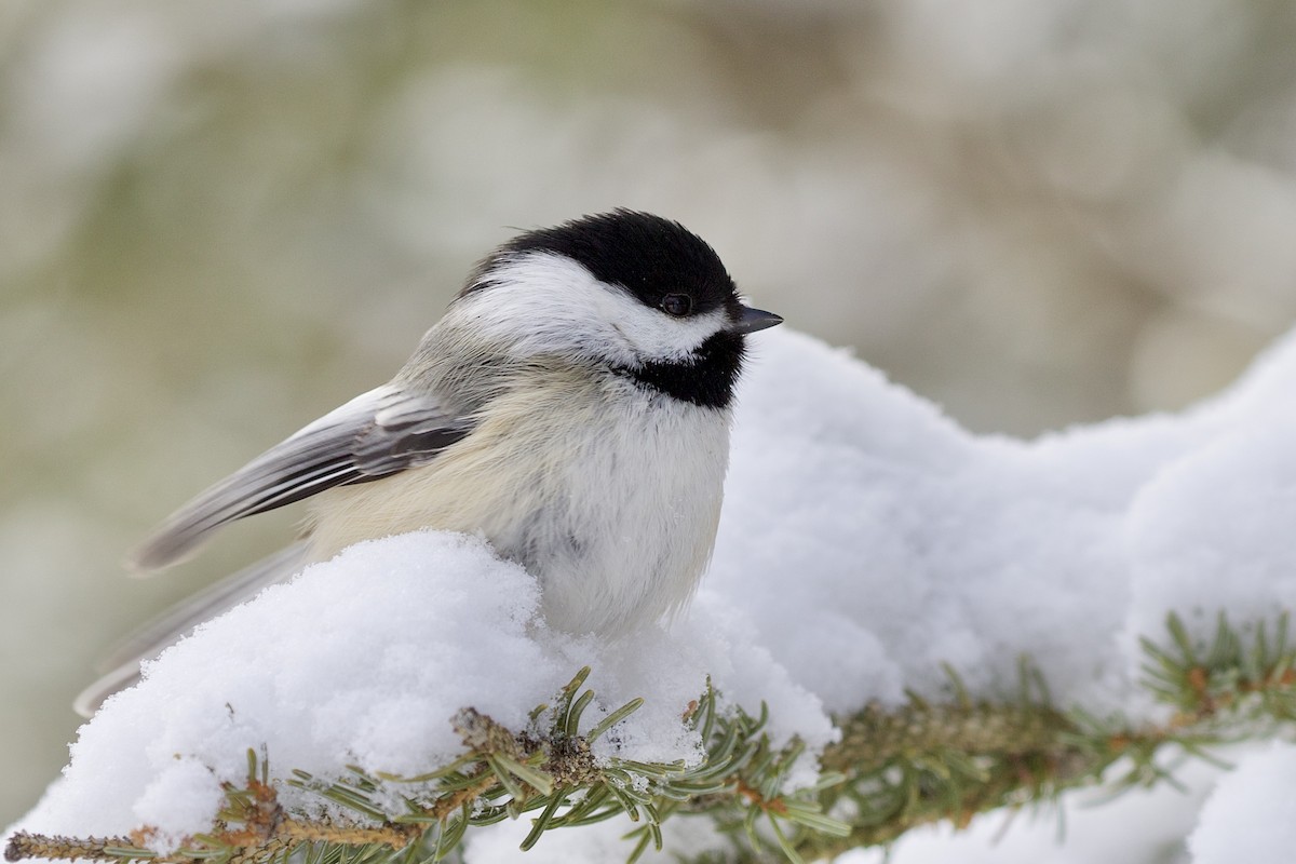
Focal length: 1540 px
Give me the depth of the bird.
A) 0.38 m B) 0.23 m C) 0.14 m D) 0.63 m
B
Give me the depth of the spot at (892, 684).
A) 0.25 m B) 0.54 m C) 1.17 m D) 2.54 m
A
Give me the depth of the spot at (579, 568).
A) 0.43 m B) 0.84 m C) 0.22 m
C
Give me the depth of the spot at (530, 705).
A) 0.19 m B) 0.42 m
A
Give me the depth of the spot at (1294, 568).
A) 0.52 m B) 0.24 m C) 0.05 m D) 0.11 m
B
